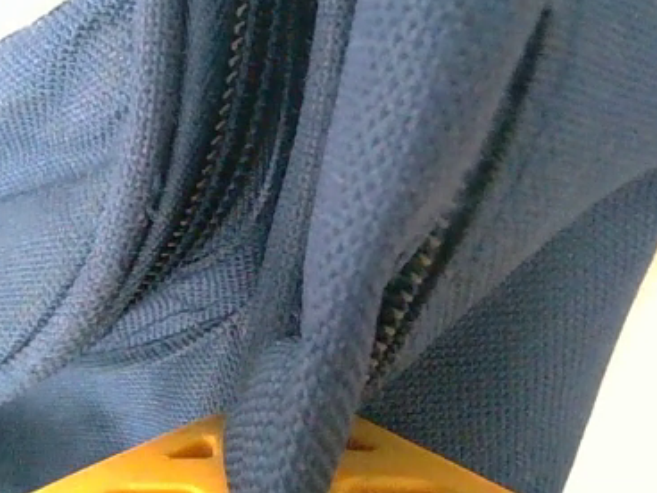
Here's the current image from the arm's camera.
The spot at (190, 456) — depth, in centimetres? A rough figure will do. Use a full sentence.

Measured from the camera, the spot at (190, 456) is 8 cm away.

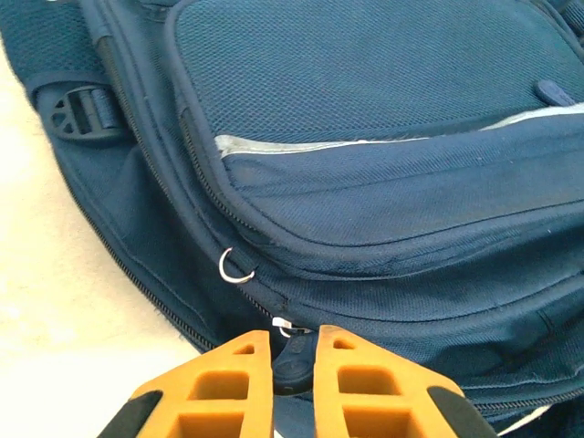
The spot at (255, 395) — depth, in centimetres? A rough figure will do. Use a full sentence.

Measured from the camera, the spot at (255, 395) is 6 cm away.

